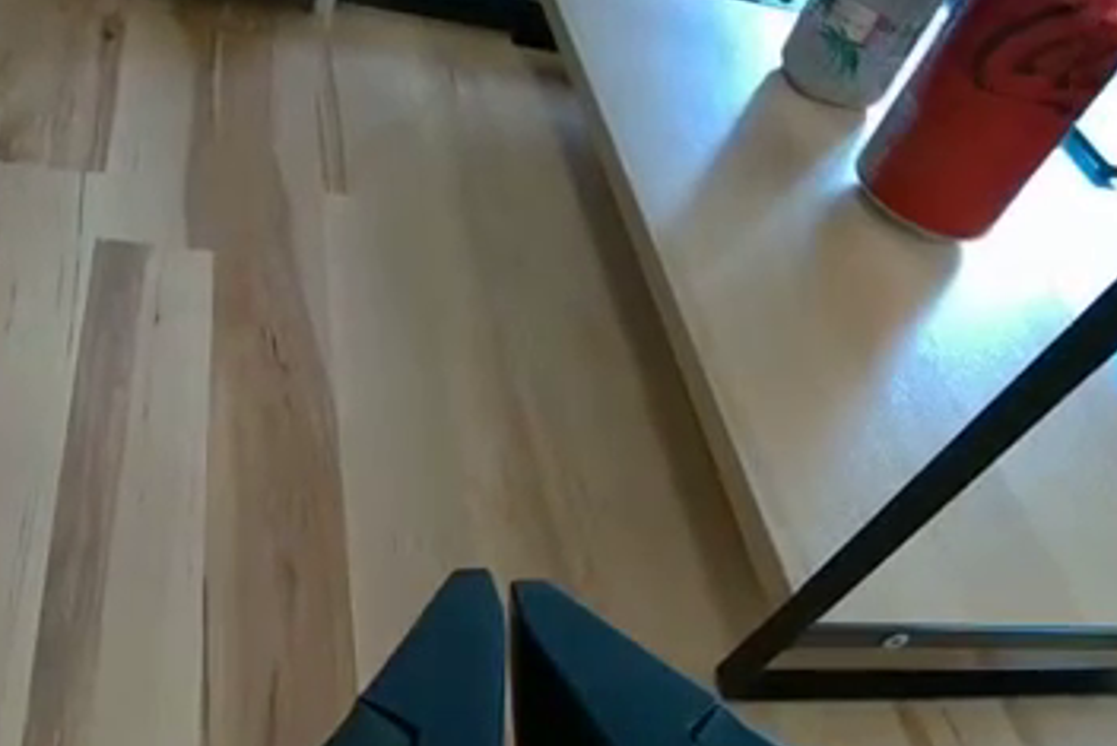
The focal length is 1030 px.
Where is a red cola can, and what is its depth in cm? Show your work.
Pixel: (1048, 26)
Opposite edges: (949, 23), (1074, 120)
Size in pixels = √((1074 − 949)² + (120 − 23)²) = 158 px
Physical size ≈ 6.3 cm
Depth = focal length × physical size ÷ size in pixels = 1030 × 6.3 ÷ 158 = 41.1 cm
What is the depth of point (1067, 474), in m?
0.37
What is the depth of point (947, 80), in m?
0.42
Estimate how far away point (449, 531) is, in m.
0.34
